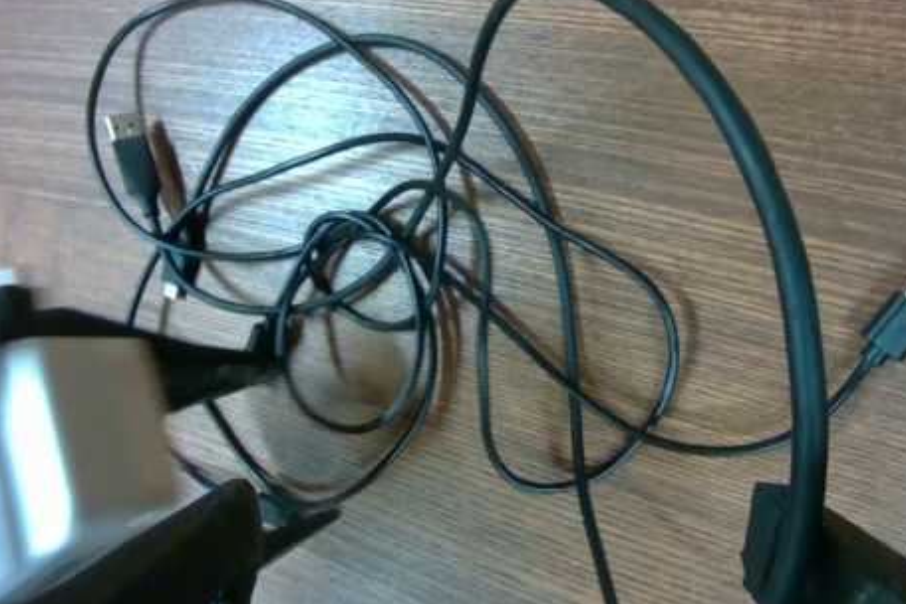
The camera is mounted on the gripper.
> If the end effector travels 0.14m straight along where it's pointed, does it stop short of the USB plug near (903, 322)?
No
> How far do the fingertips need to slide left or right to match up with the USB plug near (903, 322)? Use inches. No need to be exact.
5in right
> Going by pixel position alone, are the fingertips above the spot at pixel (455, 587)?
Yes
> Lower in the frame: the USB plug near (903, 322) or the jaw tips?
The jaw tips
